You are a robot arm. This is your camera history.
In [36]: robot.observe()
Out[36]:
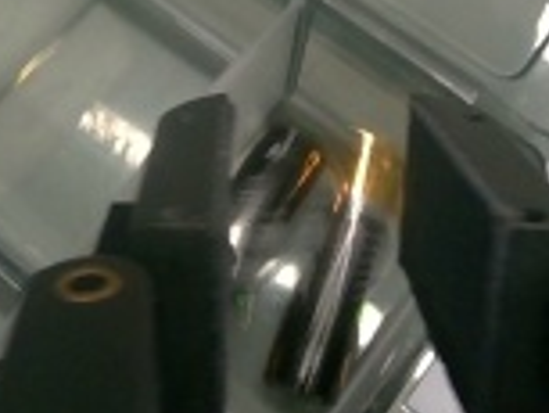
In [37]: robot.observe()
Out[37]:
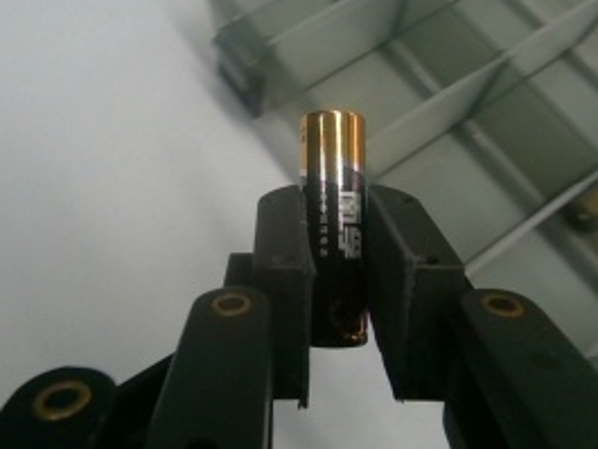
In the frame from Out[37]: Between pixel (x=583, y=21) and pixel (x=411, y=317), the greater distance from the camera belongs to pixel (x=583, y=21).
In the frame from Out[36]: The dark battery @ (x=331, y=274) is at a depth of 15.8 cm.
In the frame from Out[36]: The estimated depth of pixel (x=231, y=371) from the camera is 15.3 cm.
